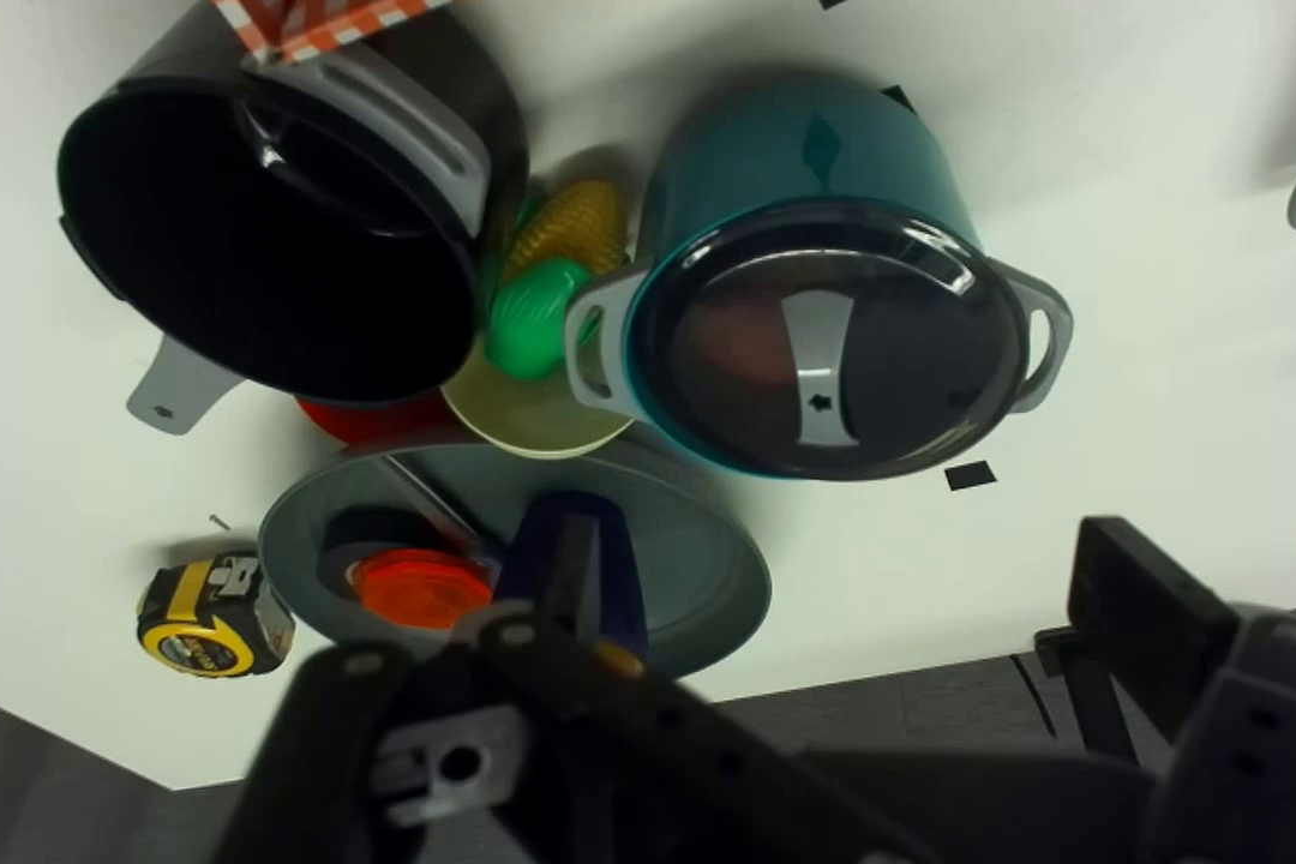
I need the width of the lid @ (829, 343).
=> about 11.2 cm
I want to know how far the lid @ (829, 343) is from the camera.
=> about 24.1 cm
